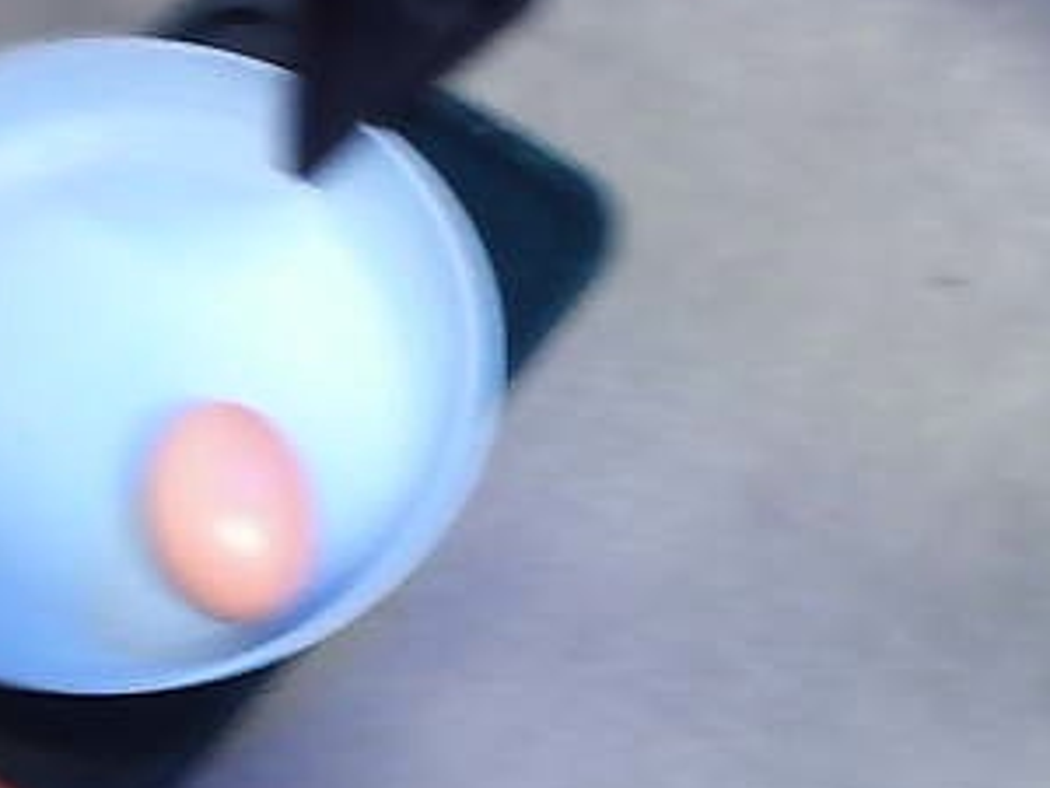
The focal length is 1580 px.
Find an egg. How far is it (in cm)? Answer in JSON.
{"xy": [229, 488], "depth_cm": 42.3}
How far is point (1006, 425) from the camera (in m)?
0.481
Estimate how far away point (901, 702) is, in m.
0.444
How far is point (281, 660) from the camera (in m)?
0.438
